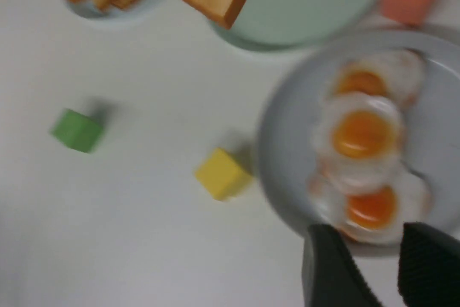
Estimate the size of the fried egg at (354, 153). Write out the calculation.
Real size ≈ 8.3 cm
Opposite edges: (348, 194), (365, 94)
Size in pixels = √((365 - 348)² + (194 - 94)²) = 101 px
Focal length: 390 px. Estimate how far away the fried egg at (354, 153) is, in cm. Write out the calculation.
Distance = focal length · real size / size in pixels = 390 · 8.3 / 101 = 32.0 cm
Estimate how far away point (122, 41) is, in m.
0.464
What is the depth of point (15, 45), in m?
0.544
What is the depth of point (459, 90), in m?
0.304
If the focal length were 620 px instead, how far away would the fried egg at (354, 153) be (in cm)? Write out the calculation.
Distance = focal length · real size / size in pixels = 620 · 8.3 / 101 = 51.0 cm
